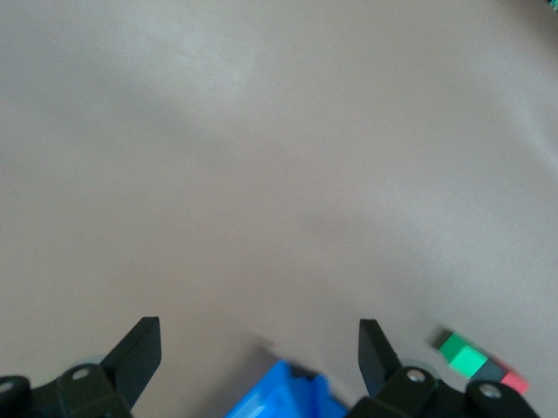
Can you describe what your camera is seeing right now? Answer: I see a plain, pale grey-beige surface with my black gripper fingers at the bottom, part of a bright blue object between them, and some small colored blocks near the right finger.
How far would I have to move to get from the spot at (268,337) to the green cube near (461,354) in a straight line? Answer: 25.5 centimetres.
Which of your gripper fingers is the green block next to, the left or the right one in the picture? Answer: The right one
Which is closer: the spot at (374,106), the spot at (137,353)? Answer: The spot at (137,353).
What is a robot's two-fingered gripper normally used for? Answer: It is used for grasping and holding objects.
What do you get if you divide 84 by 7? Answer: 12
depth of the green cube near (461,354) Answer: 43.4 centimetres.
